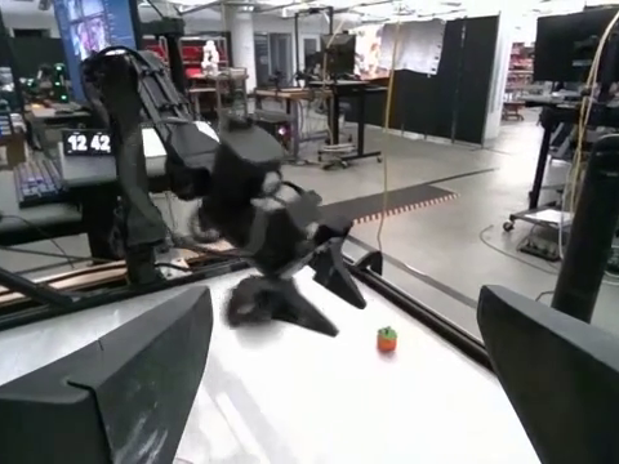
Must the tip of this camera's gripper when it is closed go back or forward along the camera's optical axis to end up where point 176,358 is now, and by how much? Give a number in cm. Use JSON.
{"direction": "back", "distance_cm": 2.6}

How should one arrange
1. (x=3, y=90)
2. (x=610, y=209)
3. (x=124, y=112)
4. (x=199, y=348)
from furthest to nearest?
1. (x=3, y=90)
2. (x=610, y=209)
3. (x=124, y=112)
4. (x=199, y=348)

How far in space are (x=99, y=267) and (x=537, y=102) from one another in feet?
10.447

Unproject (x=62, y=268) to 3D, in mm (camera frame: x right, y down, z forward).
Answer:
(-546, 81, 912)

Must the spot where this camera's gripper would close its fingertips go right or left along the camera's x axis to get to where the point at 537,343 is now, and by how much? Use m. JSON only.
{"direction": "right", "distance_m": 0.036}

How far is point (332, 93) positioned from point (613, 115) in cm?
312.0

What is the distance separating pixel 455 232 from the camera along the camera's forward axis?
3.210 m

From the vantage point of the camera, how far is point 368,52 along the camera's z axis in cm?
520.4

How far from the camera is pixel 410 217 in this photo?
352.3cm

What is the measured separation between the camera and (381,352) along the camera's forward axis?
0.618m

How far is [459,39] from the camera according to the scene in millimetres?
5324

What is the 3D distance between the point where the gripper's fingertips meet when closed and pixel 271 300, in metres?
0.312

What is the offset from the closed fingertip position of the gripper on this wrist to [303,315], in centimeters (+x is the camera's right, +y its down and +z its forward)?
(-1.5, 6.4, 31.2)

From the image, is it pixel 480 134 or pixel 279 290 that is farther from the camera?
pixel 480 134

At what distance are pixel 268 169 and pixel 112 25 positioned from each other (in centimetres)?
83.0

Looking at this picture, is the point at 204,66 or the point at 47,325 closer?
the point at 47,325

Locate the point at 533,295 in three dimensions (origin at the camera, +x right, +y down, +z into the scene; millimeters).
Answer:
(1255, 359, 2358)

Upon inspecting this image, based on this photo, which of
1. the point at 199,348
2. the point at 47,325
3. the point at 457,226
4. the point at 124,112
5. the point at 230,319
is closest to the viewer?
the point at 199,348

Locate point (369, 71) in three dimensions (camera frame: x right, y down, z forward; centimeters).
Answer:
(74.8, -201.3, 527.0)

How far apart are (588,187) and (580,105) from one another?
159.3 centimetres

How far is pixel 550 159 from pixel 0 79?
5.190m

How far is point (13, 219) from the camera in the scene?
1032mm

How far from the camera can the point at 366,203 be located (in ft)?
12.582

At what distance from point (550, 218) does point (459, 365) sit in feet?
9.174

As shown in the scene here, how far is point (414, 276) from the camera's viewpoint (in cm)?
257.6

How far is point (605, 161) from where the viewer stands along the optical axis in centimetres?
133.3

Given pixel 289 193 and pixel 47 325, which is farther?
pixel 47 325
